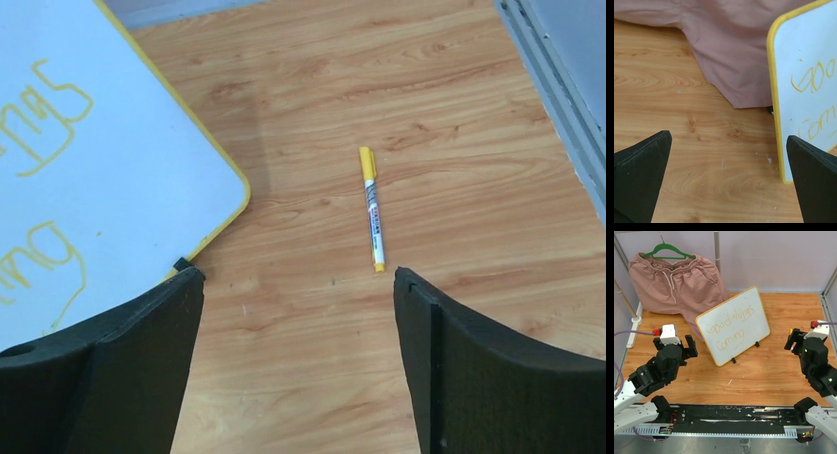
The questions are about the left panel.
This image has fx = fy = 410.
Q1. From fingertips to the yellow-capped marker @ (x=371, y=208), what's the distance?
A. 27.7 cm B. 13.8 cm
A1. A.

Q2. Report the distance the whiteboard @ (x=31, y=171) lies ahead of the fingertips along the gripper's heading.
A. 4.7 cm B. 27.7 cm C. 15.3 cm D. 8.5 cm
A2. C.

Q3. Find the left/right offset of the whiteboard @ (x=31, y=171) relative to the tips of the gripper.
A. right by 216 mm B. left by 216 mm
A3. B.

